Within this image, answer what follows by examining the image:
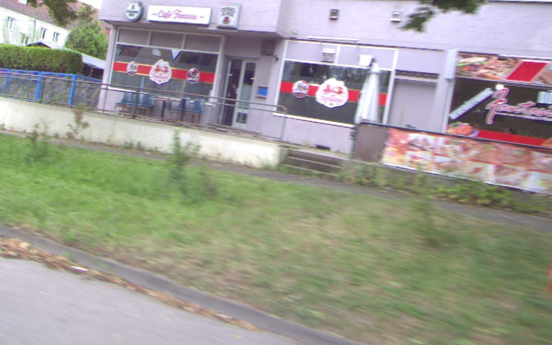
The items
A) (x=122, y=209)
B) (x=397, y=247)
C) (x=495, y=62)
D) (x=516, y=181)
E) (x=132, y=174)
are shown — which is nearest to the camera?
(x=397, y=247)

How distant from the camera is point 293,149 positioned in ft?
40.4

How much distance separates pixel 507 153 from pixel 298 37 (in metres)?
7.44

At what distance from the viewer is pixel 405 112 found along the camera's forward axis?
14383mm

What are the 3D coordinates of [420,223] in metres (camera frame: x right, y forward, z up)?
(1.67, 6.01, -0.56)

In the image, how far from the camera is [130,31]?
17979 mm

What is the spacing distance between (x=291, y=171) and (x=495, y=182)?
4193 millimetres

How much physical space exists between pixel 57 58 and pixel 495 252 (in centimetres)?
1842

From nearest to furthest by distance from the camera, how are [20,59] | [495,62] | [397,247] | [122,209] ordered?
[397,247], [122,209], [495,62], [20,59]

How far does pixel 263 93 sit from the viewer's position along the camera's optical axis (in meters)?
16.0

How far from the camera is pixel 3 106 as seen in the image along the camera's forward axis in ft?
51.9

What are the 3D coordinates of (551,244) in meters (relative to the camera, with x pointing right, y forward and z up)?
(3.21, 6.23, -0.80)

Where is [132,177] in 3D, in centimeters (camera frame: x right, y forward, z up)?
(-218, 737, -6)

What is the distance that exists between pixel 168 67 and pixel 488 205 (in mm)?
11605

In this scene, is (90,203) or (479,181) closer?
(90,203)

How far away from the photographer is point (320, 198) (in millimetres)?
7340

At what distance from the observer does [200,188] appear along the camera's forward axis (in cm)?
707

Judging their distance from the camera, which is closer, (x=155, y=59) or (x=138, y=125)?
(x=138, y=125)

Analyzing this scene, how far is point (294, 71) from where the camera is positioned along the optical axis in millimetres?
16324

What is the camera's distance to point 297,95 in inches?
605

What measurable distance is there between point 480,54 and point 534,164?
4585 millimetres

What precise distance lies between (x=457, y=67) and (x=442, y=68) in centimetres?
100

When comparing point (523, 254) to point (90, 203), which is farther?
point (90, 203)
